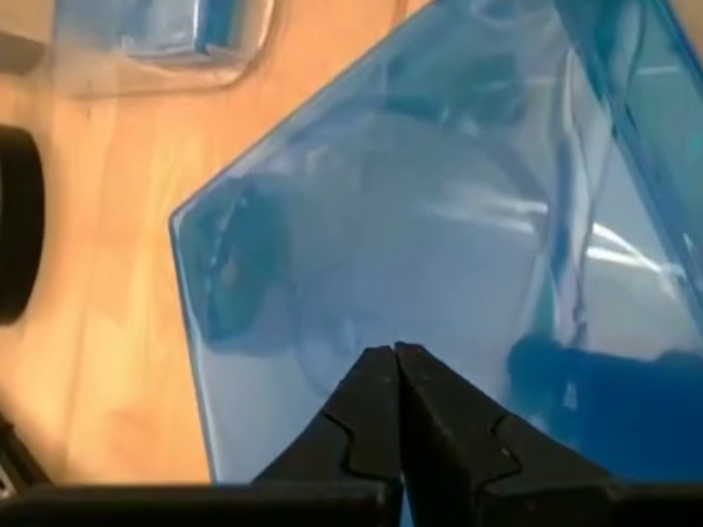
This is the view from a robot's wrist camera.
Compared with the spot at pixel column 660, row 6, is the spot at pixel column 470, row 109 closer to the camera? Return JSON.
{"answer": false}
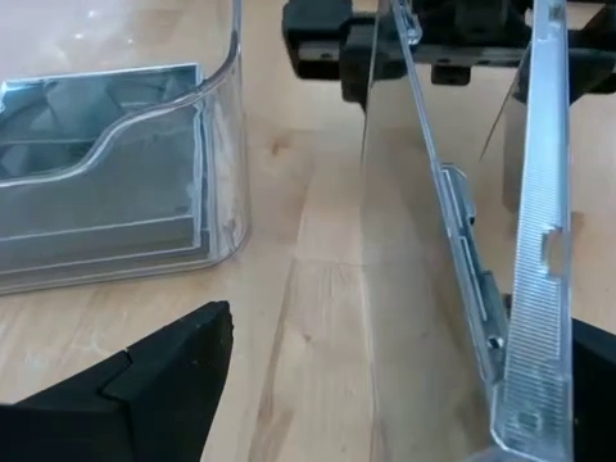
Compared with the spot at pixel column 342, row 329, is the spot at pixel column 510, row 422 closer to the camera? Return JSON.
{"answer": true}
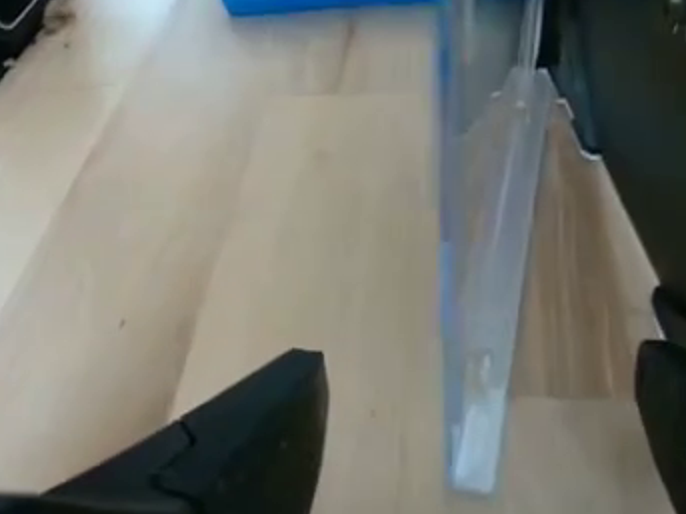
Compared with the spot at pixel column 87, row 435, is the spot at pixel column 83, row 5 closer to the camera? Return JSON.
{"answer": false}
